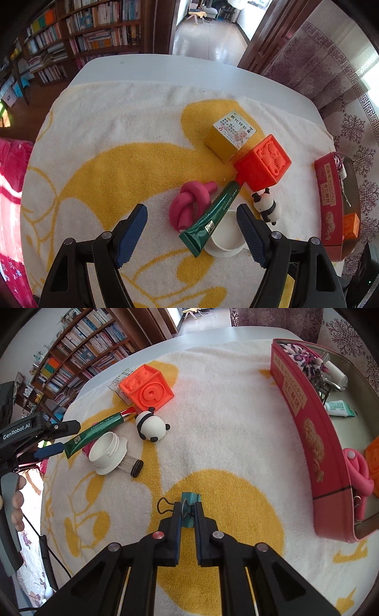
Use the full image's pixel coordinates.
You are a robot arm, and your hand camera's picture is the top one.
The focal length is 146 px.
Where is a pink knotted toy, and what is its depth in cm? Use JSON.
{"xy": [189, 206], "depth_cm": 16.0}
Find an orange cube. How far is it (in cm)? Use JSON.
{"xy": [263, 163], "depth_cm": 16.0}
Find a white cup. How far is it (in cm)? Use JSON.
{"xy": [225, 246], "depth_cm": 14.2}
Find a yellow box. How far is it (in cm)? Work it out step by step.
Pixel: (228, 137)
Edges: (214, 122), (241, 148)
Size in pixels = sqrt((241 - 214)**2 + (148 - 122)**2) = 37 px
Actual size ~ 4.5 cm
Distance = focal length * actual size / size in pixels = 146 * 4.5 / 37 = 17.8 cm
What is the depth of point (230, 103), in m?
0.25
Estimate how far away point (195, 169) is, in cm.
19.6
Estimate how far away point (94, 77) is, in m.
0.23
